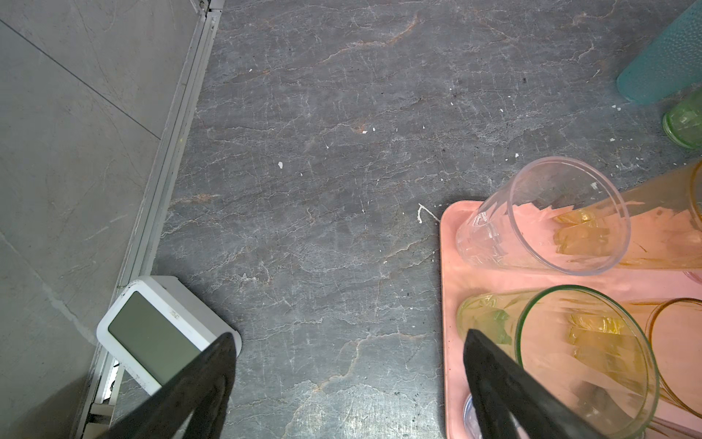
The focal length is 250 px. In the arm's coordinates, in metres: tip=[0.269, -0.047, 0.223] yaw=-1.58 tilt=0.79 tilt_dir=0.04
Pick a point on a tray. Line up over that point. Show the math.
Tray: at (466, 281)
Going straight down, the gripper lands at: (356, 313)
Gap right in the picture ≈ 0.135 m
Gap up in the picture ≈ 0.035 m
Picture right, in the arm's axes = (cos(yaw), sin(yaw)) = (cos(-1.58), sin(-1.58)) = (-0.009, -1.000)
Picture up, in the arm's axes = (-sin(yaw), cos(yaw)) = (1.000, -0.009)
Move = gap right * picture right + gap up * picture up = 0.135 * (-0.009, -1.000) + 0.035 * (1.000, -0.009) = (0.034, -0.135) m
Target = tip + move = (0.269, -0.047) + (0.034, -0.135) = (0.303, -0.182) m
Length of the move = sqrt(0.034^2 + (-0.135)^2) = 0.139 m
Lined up to begin with (within 0.02 m)? 0.139 >= 0.02, so no
